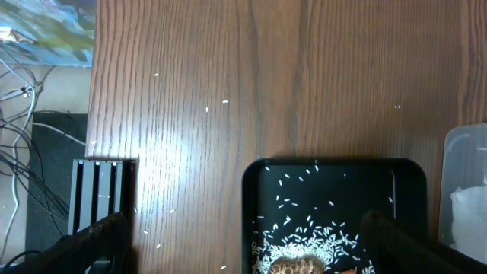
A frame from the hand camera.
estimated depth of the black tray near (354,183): 28.6cm
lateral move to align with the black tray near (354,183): Right: 12.7cm
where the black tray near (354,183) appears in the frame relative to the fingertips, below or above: Above
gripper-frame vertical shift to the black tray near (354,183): Down: 10.1cm
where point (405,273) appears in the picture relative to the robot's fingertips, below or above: Below
